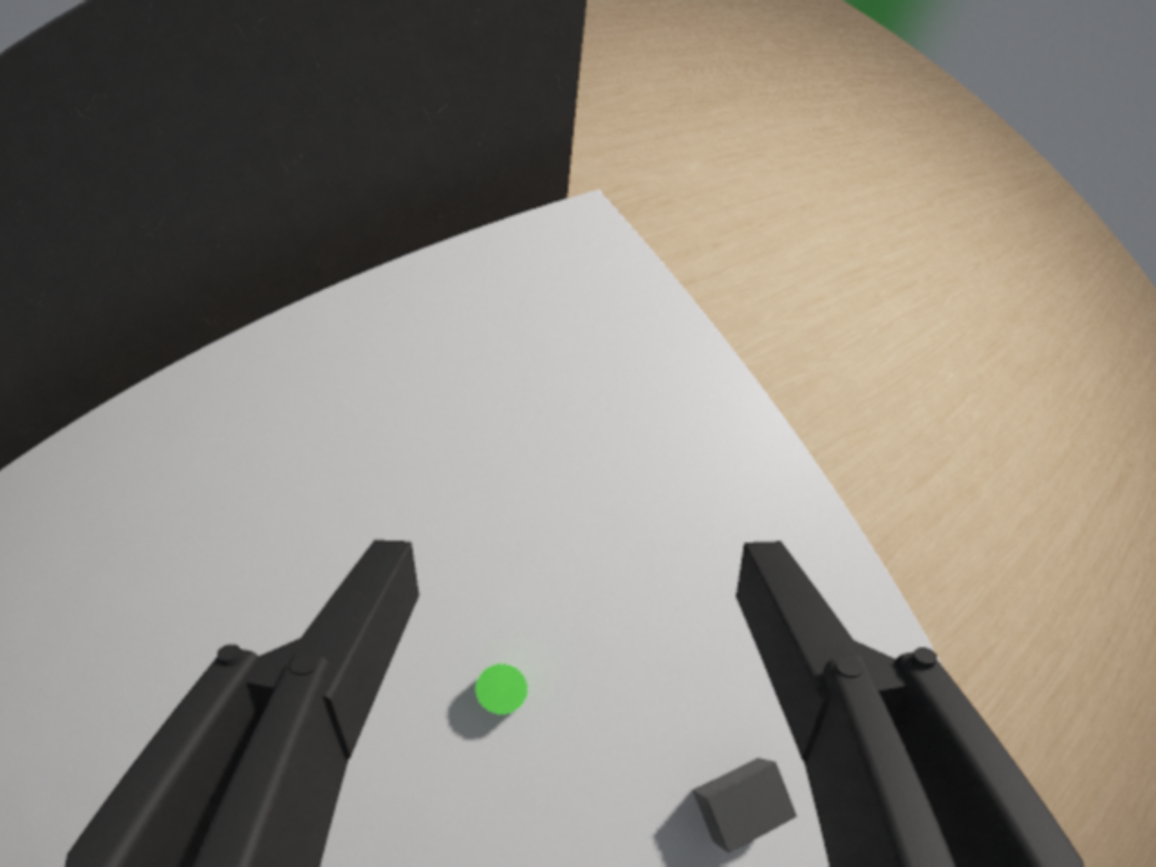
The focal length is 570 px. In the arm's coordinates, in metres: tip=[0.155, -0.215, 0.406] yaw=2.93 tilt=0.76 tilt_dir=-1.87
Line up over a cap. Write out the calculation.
Cap: pixel (501, 689)
Spot straight below the gripper: (542, 653)
Offset right in the image: about -0.030 m
Offset up in the image: about -0.029 m
Image right, in the arm's axes = (cos(yaw), sin(yaw)) = (cos(2.93), sin(2.93)) = (-0.978, 0.210)
Image up, in the arm's axes = (-sin(yaw), cos(yaw)) = (-0.210, -0.978)
Move = offset right * image right + offset up * image up = -0.030 * (-0.978, 0.210) + (-0.029) * (-0.210, -0.978) = (0.035, 0.022) m
New position = tip + move = (0.155, -0.215) + (0.035, 0.022) = (0.190, -0.193) m
Length of the move = sqrt(0.035^2 + 0.022^2) = 0.041 m
Lined up before moving (within 0.02 m)? 0.041 >= 0.02, so no
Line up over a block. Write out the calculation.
Block: pixel (745, 804)
Spot straight below the gripper: (542, 653)
Offset right in the image: about 0.144 m
Offset up in the image: about -0.120 m
Image right, in the arm's axes = (cos(yaw), sin(yaw)) = (cos(2.93), sin(2.93)) = (-0.978, 0.210)
Image up, in the arm's axes = (-sin(yaw), cos(yaw)) = (-0.210, -0.978)
Move = offset right * image right + offset up * image up = 0.144 * (-0.978, 0.210) + (-0.120) * (-0.210, -0.978) = (-0.116, 0.148) m
New position = tip + move = (0.155, -0.215) + (-0.116, 0.148) = (0.039, -0.067) m
Length of the move = sqrt((-0.116)^2 + 0.148^2) = 0.188 m
Lined up before moving (within 0.02 m)? 0.188 >= 0.02, so no
